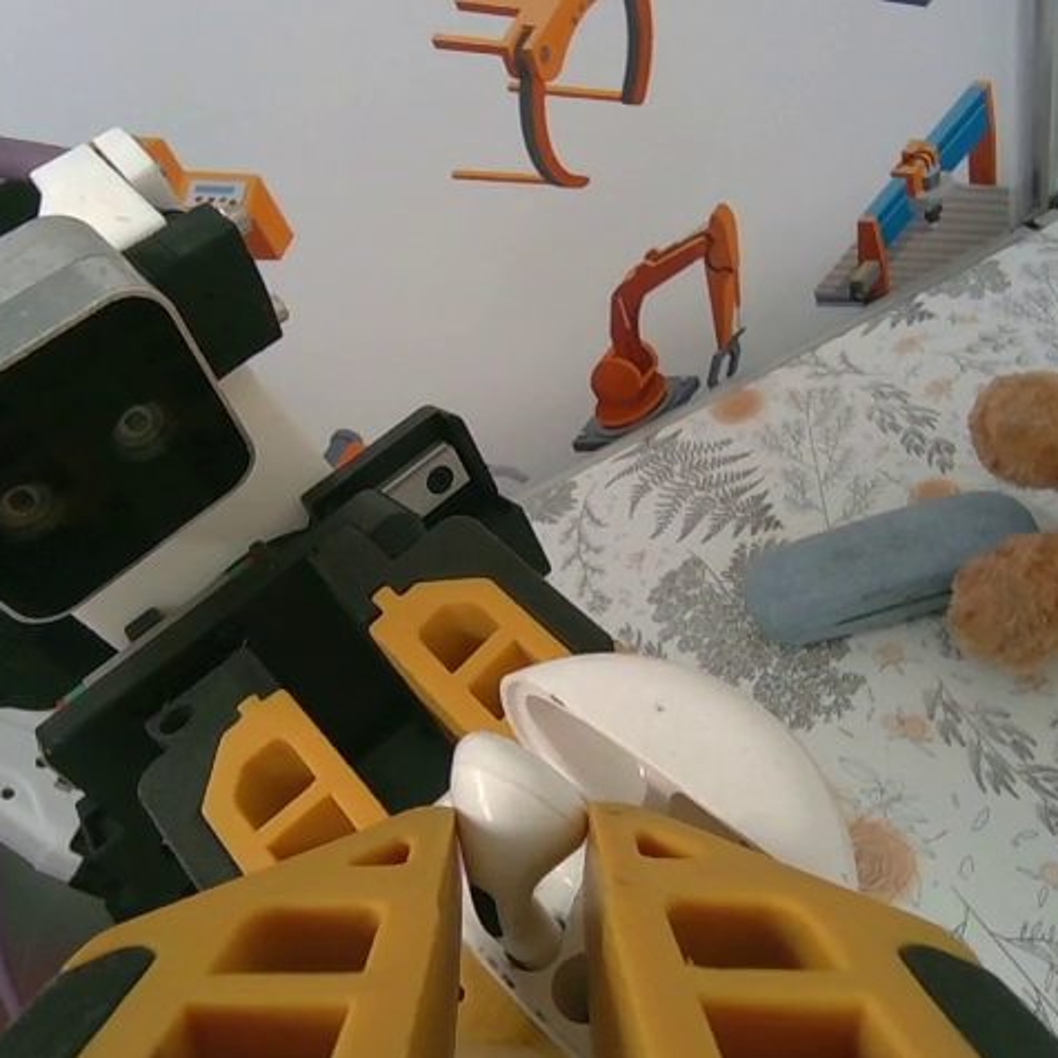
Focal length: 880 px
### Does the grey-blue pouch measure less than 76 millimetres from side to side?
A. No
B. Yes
B.

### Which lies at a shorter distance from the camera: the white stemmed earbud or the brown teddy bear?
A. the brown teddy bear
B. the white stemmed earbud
B.

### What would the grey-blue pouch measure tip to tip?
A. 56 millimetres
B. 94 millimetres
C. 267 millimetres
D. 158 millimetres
D.

